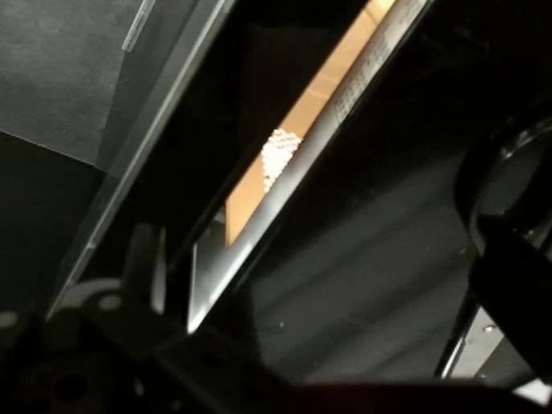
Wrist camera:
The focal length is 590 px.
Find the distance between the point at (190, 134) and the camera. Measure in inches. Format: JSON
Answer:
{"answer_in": 6.6}
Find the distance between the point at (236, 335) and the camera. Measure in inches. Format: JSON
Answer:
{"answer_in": 9.1}
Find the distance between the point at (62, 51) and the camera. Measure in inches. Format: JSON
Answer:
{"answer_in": 19.0}
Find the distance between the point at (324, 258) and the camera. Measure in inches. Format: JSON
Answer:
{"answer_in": 8.1}
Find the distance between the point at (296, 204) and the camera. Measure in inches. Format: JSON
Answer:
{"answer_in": 7.4}
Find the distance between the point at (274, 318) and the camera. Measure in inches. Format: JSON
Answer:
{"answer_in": 8.9}
